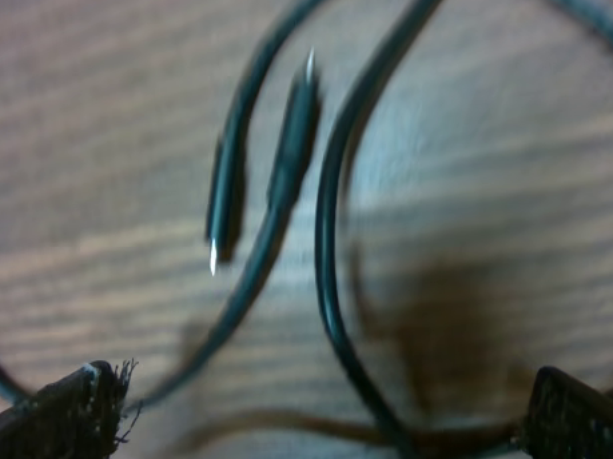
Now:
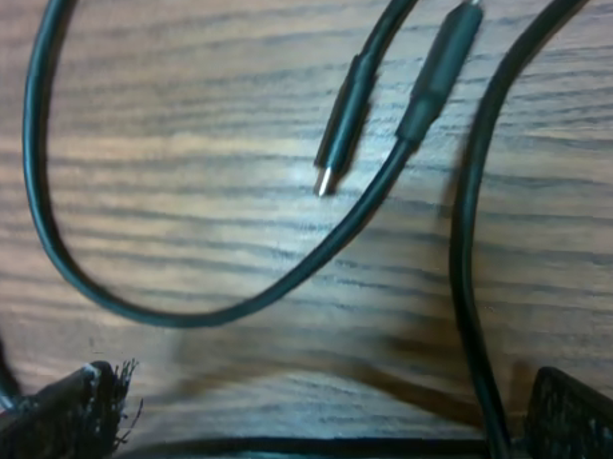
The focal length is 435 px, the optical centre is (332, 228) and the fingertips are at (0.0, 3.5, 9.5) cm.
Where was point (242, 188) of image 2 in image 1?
[150, 275]
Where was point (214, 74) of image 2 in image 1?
[102, 177]
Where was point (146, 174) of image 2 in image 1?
[60, 281]
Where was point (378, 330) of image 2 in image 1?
[299, 378]
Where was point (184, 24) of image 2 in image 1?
[67, 139]
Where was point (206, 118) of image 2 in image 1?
[104, 218]
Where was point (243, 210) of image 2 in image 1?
[155, 295]
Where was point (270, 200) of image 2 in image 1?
[177, 280]
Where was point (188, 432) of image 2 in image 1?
out of view
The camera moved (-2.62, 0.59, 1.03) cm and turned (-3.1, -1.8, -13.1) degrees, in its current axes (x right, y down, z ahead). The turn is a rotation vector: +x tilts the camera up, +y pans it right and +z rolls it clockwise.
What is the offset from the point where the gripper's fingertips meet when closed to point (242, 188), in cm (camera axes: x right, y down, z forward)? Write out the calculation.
Same point in image 1: (150, 275)
Lens distortion: small
Corrected for the turn = (150, 275) rotated by (3.1, 1.8, 13.1) degrees = (163, 211)
Disparity in x = 163 - 242 = -79 px
Pixels from centre = 163 - 332 = -169 px
Depth = (focal length · move right - pixels from centre · move ahead) / disparity = (435 · (-2.62) - (-169) · 1.03) / (-79) = (-1139.7 - (-174.07)) / (-79) = -965.63 / (-79) = 12.2 cm
Right of the camera = (x - centre x) · depth / focal length = (242 - 332) · 12.2 / 435 = -2.5 cm
Down from the camera = (y - centre y) · depth / focal length = (188 - 228) · 12.2 / 435 = -1.1 cm
Offset = (right, down, depth) - fingertips = (-2.5, -1.1, 12.2) - (0.0, 3.5, 9.5) = (-2.5, -4.6, 2.7) cm
Is that point where the fingertips would close? no
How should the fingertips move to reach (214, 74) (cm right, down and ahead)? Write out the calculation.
Same point in image 1: (102, 177)
Lens distortion: small
Corrected for the turn = (102, 177) rotated by (3.1, 1.8, 13.1) degrees = (137, 105)
Disparity in x = 137 - 214 = -77 px
Pixels from centre = 137 - 332 = -195 px
Depth = (focal length · move right - pixels from centre · move ahead) / disparity = (435 · (-2.62) - (-195) · 1.03) / (-77) = (-1139.7 - (-200.85)) / (-77) = -938.85 / (-77) = 12.2 cm
Right of the camera = (x - centre x) · depth / focal length = (214 - 332) · 12.2 / 435 = -3.3 cm
Down from the camera = (y - centre y) · depth / focal length = (74 - 228) · 12.2 / 435 = -4.3 cm
Offset = (right, down, depth) - fingertips = (-3.3, -4.3, 12.2) - (0.0, 3.5, 9.5) = (-3.3, -7.8, 2.7) cm
Is that point where the fingertips would close? no
